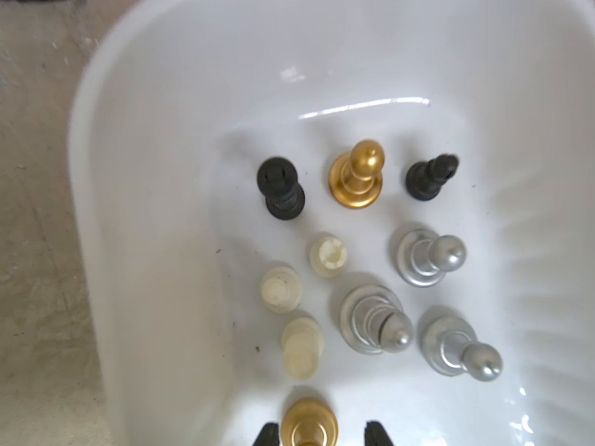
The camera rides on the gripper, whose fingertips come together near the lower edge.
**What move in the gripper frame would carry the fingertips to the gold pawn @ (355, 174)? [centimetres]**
right by 1.2, up by 6.0, forward by 6.4

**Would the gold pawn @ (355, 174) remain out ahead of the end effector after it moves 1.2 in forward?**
Yes.

